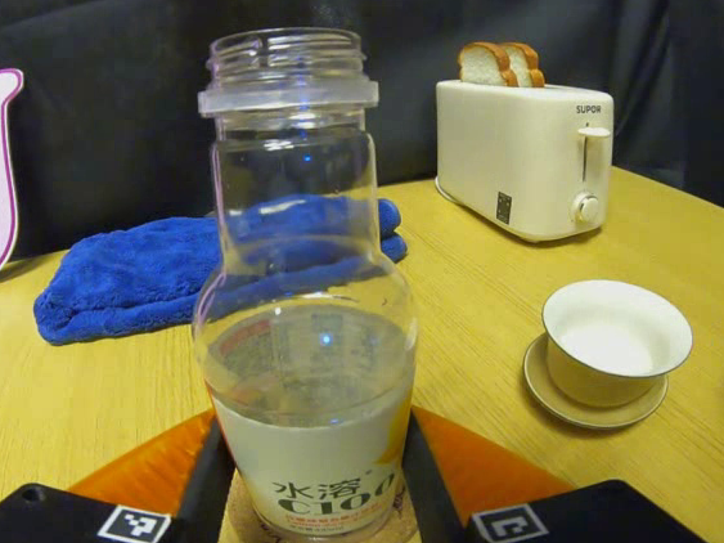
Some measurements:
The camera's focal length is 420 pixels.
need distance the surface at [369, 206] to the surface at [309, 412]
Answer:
Between the surface at [369, 206] and the surface at [309, 412], the distance is 5.6 cm.
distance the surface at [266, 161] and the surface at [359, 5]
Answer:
The distance from the surface at [266, 161] to the surface at [359, 5] is 44.5 cm.
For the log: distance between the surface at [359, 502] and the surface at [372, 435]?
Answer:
Straight-line distance, the surface at [359, 502] to the surface at [372, 435]: 3.7 cm.
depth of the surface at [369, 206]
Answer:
The depth of the surface at [369, 206] is 9.3 cm.
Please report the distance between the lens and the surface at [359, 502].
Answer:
From the lens, the surface at [359, 502] is about 11.4 cm away.
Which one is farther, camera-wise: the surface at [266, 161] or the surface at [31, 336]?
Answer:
Of the surface at [266, 161] and the surface at [31, 336], the more remote from the camera is the surface at [31, 336].
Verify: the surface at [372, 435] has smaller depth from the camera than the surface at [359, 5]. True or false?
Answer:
True
